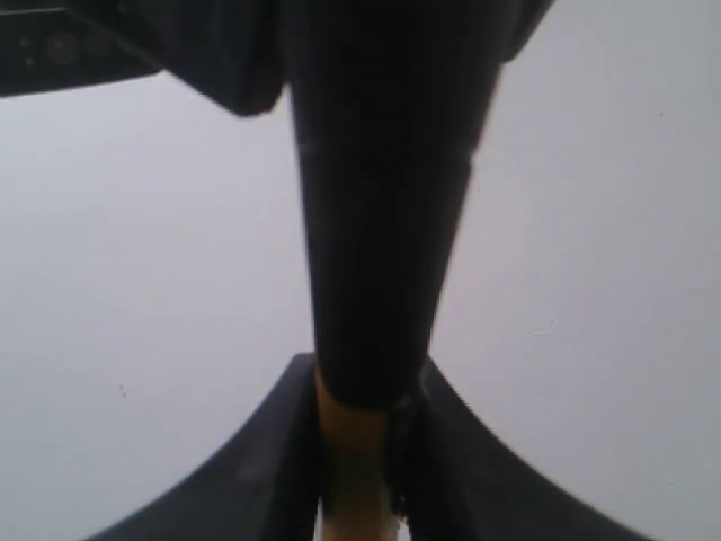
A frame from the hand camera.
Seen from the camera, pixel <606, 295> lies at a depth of 38.9 centimeters.
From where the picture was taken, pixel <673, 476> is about 33.9 centimeters away.
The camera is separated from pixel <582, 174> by 42.8 centimeters.
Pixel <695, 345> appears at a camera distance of 36.6 centimeters.
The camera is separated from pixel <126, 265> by 46.1 centimeters.
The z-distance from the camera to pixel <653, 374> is 36.4 centimeters.
